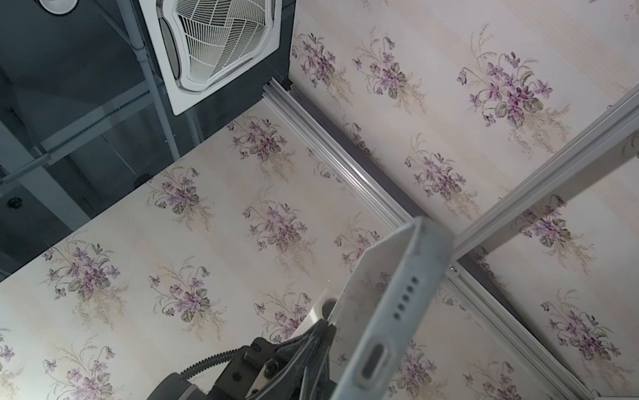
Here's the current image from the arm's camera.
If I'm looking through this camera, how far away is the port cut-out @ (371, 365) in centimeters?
around 8.4 cm
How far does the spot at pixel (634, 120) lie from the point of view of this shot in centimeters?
around 41.0 cm
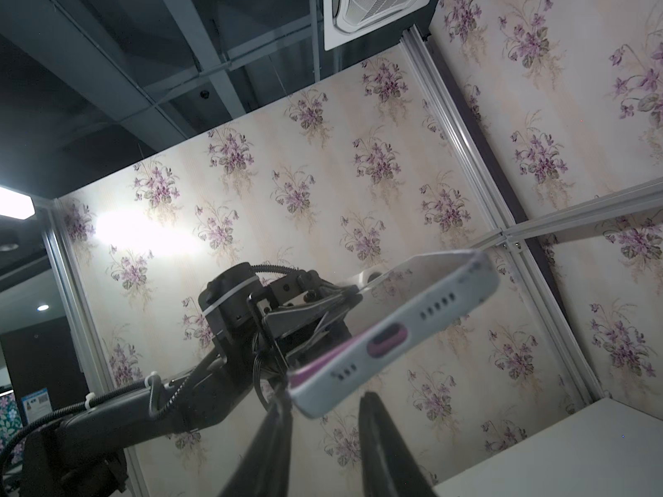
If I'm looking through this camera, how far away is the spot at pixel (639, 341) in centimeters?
around 54.5 cm
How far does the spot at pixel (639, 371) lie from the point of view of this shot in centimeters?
around 55.9 cm
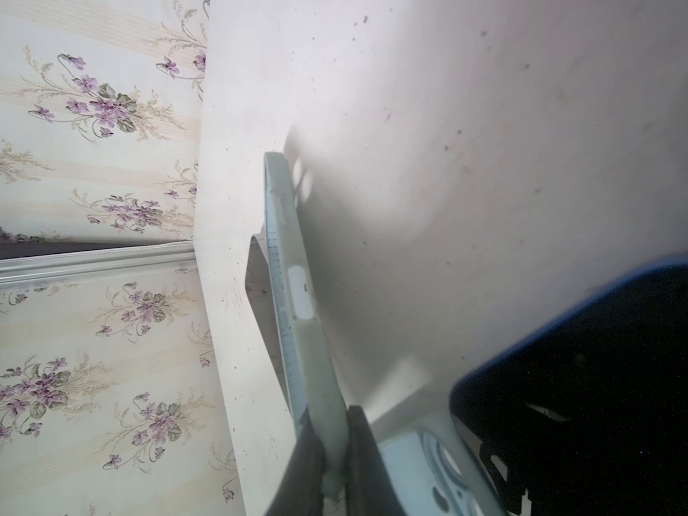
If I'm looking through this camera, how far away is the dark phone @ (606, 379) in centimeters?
around 5.8 cm
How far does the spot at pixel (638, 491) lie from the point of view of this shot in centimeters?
around 5.6 cm
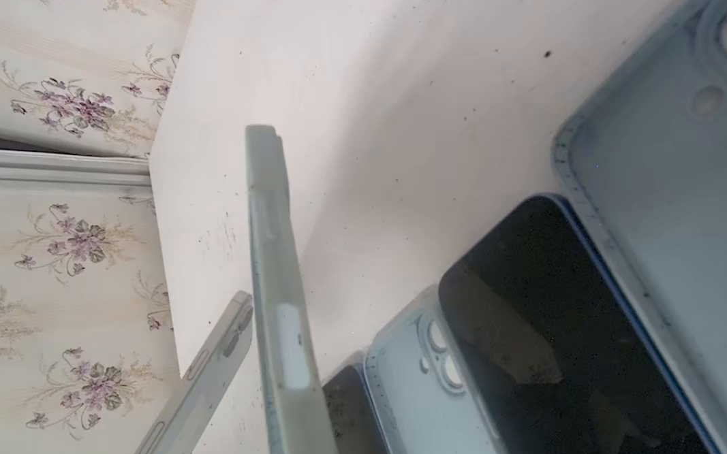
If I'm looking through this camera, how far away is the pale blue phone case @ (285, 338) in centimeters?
around 9.9 cm
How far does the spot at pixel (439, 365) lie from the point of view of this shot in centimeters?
around 22.5 cm
